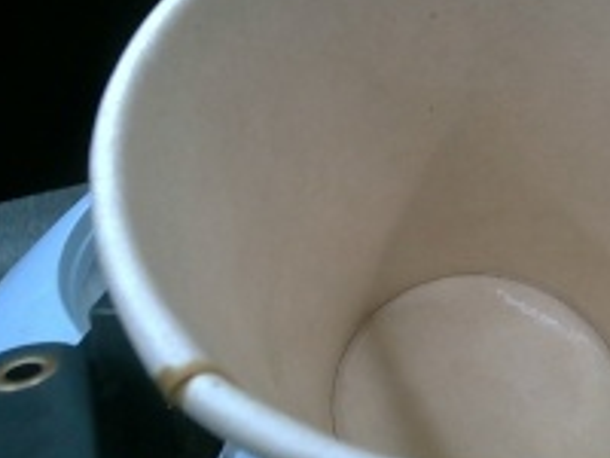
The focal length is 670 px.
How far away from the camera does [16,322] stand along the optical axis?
0.184 m

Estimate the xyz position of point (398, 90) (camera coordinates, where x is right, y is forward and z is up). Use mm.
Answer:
(18, 124, 26)

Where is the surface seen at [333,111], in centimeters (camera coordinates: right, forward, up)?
(0.5, 11.8, 2.1)

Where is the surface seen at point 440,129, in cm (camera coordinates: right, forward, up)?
(2.8, 13.5, 2.1)

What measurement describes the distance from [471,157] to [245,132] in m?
0.062

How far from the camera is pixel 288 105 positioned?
0.348 feet

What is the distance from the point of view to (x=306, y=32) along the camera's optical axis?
0.329 feet

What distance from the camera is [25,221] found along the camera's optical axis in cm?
161.0

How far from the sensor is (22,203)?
1.652 metres

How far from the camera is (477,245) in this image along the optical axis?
160 millimetres

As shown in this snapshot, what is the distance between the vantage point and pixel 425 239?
16.0cm

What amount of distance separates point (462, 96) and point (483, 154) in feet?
0.057

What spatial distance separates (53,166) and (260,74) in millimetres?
1504

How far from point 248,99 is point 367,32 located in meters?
0.027

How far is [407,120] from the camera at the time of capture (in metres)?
0.131

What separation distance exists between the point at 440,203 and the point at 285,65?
6.6 cm

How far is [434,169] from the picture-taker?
14.5 centimetres
